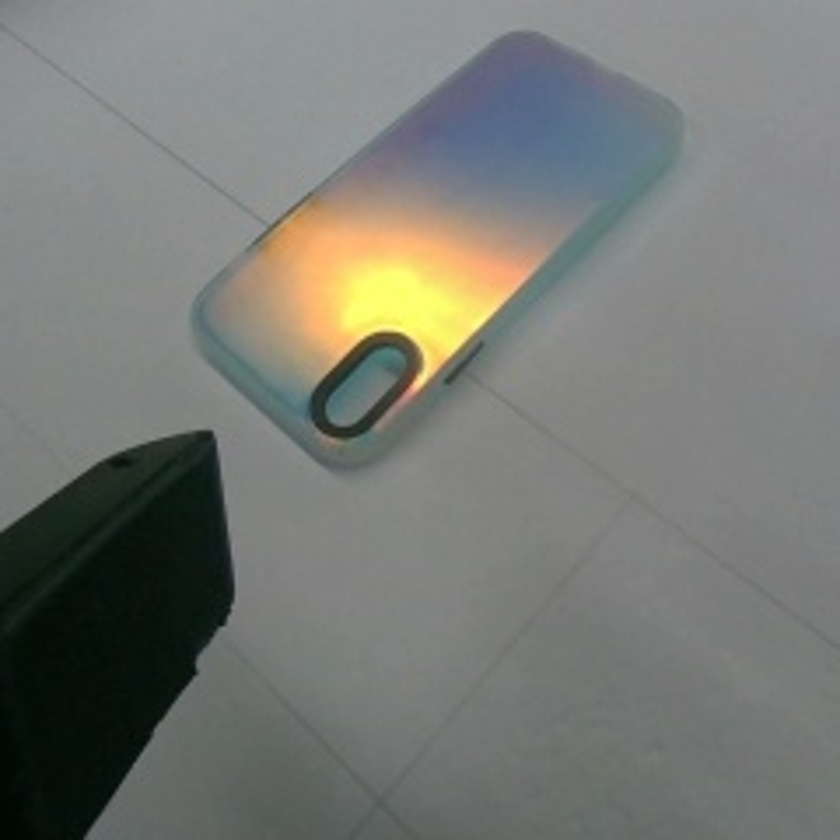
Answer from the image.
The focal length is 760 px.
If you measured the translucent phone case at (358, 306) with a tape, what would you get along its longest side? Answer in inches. around 6.0 inches
